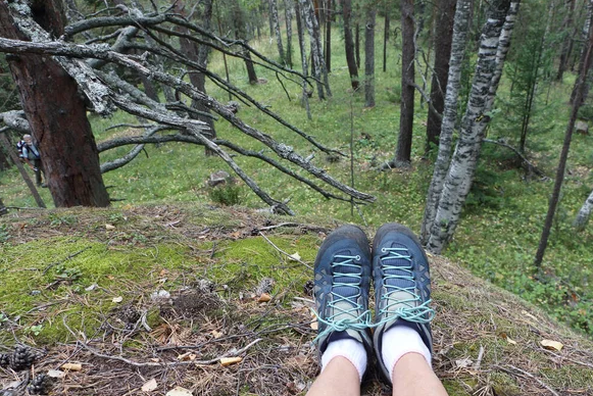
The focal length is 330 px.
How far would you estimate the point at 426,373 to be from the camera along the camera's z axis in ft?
4.41

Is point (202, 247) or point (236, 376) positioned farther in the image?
point (202, 247)

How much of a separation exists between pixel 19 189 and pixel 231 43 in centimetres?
1624

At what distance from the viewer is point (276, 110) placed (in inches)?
629

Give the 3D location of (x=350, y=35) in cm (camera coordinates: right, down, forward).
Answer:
(257, -772, 1572)

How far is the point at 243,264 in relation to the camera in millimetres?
2229

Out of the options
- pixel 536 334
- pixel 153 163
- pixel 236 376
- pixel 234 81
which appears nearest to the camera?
pixel 236 376

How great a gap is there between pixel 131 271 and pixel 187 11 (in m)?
15.2

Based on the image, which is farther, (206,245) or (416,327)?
(206,245)

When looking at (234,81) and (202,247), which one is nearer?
(202,247)

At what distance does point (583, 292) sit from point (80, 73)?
732cm

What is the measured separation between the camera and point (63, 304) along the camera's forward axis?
5.91 feet

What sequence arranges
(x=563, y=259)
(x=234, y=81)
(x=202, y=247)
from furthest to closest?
(x=234, y=81) → (x=563, y=259) → (x=202, y=247)

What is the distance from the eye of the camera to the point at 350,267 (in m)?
1.89

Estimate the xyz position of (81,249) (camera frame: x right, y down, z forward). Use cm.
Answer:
(-145, 35, 223)

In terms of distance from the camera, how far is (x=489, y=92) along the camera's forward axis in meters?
4.87

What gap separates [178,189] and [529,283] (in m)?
8.90

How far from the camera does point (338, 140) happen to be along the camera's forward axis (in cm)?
1292

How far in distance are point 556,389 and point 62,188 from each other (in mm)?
3807

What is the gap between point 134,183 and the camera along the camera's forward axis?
10.8 metres

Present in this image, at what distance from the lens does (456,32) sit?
5.13 m

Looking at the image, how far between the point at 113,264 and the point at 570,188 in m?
11.2

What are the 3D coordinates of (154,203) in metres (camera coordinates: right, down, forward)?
(-1.46, 0.06, 3.42)
